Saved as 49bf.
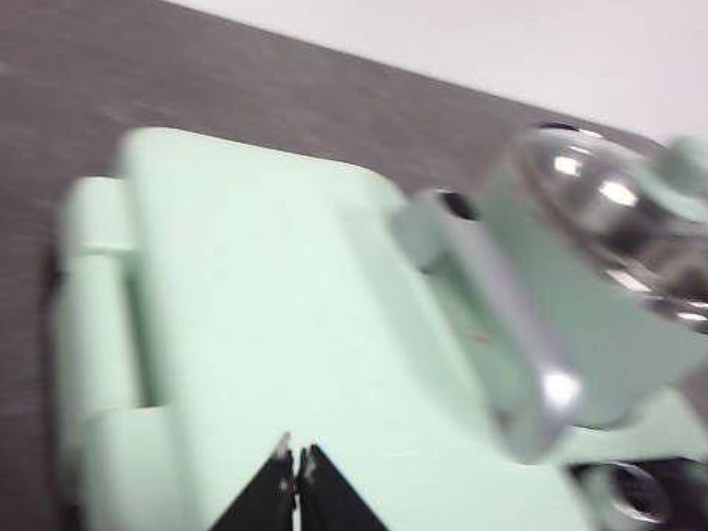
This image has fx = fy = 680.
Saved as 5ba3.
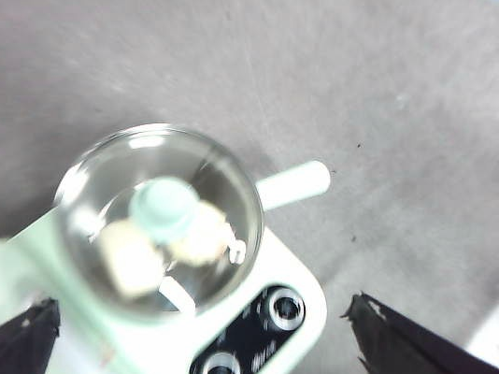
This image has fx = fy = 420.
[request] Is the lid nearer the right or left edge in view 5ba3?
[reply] Left
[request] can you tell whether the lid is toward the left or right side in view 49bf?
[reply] Right
